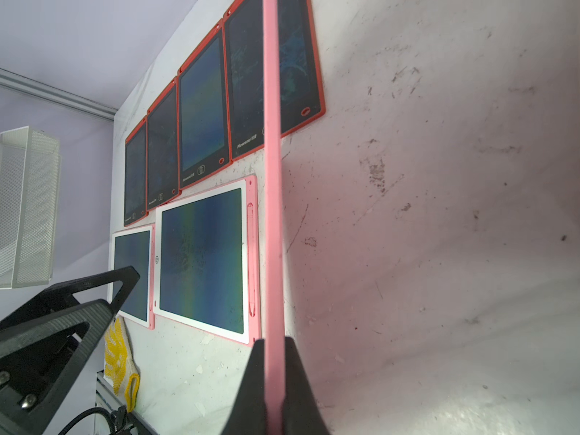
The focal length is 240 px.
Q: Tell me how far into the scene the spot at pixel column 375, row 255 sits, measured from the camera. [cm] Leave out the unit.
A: 20.7
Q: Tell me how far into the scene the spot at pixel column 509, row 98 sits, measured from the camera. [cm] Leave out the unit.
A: 16.2
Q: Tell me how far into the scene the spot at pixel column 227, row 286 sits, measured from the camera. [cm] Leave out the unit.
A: 31.9
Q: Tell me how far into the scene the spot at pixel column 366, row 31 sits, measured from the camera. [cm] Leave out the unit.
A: 22.3
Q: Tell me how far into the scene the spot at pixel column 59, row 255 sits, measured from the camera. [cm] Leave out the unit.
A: 60.9
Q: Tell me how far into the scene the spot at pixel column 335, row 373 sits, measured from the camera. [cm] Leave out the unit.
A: 22.2
